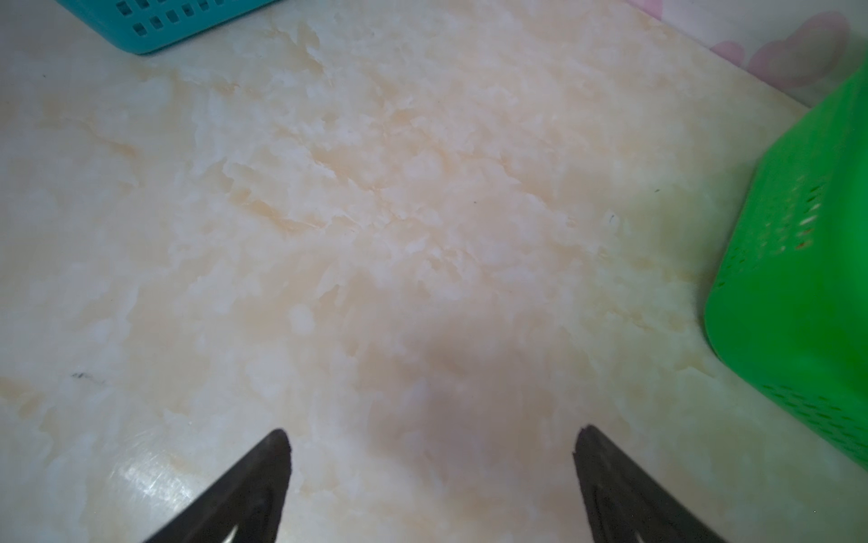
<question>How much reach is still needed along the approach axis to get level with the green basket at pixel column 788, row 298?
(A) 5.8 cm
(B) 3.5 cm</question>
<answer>A</answer>
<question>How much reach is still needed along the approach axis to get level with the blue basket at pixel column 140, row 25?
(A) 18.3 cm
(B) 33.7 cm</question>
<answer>A</answer>
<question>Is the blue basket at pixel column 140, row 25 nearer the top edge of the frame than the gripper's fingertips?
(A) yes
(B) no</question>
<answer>A</answer>
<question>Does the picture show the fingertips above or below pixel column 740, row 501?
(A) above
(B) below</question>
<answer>A</answer>
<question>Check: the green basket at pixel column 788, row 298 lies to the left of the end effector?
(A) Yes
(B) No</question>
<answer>B</answer>
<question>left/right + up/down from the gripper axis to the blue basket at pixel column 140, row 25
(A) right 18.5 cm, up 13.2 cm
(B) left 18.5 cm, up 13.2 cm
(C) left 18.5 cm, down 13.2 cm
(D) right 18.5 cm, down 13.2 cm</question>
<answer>B</answer>
